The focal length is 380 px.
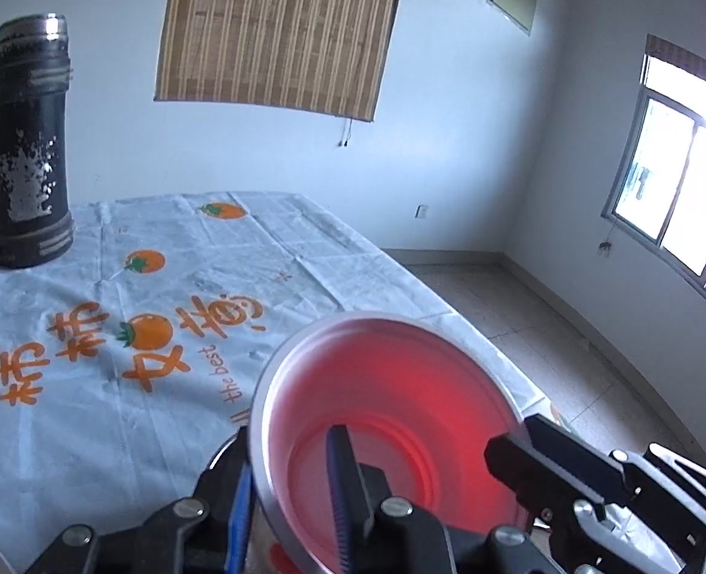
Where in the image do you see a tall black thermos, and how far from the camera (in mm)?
(25, 146), 282 mm

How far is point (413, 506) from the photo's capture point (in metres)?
0.074

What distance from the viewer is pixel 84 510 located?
0.153 metres

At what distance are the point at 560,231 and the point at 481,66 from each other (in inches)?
60.12

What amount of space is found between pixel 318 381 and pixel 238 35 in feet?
6.016

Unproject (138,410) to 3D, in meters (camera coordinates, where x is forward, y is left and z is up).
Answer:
(0.234, 0.160, -0.090)

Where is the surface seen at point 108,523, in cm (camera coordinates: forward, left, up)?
(15.4, 14.4, -13.9)

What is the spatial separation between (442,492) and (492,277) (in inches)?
125.58

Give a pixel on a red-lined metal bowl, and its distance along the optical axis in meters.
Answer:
[384,414], 0.166 meters

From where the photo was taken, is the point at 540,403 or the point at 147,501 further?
the point at 540,403

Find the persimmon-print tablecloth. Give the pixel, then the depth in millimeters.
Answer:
(92,316), 304 millimeters

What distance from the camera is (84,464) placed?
18.0 centimetres

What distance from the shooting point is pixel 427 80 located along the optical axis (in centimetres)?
203.9

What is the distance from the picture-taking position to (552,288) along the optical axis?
299.1 centimetres

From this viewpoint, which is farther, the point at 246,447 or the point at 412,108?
the point at 412,108

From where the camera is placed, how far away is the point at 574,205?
2756 mm

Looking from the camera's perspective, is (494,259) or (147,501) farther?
(494,259)

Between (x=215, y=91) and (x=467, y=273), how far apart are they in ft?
7.490

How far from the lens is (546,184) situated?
2.937m

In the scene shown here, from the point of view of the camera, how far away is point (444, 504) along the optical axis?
0.143 metres
